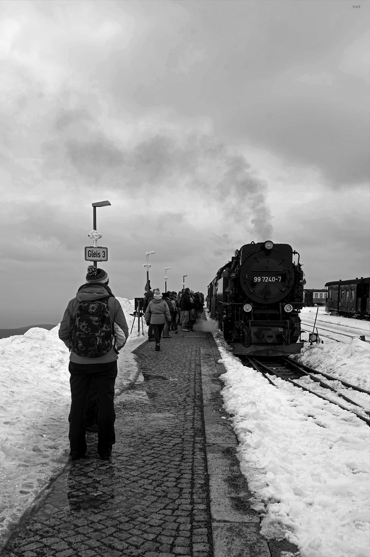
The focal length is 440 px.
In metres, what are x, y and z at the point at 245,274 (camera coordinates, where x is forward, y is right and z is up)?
(13.52, 1.86, 0.13)

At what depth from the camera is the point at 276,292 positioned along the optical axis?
1341cm

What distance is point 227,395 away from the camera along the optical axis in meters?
7.07

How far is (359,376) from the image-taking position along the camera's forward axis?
960cm

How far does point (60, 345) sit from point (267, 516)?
25.7ft

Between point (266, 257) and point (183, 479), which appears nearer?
point (183, 479)

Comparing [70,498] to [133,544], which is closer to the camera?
[133,544]

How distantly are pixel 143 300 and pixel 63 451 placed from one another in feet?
45.4

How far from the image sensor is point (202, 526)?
3080mm

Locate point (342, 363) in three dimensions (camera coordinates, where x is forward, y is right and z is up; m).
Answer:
(10.88, 3.87, -2.10)

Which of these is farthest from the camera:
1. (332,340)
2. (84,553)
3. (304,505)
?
(332,340)

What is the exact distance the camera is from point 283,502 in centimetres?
340

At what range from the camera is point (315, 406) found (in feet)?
23.2

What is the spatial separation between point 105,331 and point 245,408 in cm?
275

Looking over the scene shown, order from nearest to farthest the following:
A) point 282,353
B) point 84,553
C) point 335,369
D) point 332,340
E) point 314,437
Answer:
point 84,553 → point 314,437 → point 335,369 → point 282,353 → point 332,340

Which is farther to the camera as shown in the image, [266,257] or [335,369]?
[266,257]

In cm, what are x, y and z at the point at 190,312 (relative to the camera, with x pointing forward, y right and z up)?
(2112, 25, -162)

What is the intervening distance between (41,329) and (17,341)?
227 cm

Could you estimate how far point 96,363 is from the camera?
435cm

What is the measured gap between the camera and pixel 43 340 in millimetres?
10641

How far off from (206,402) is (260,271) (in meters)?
7.26

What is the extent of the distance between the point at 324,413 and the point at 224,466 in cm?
299

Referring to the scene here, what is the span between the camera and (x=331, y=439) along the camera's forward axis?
5.30m
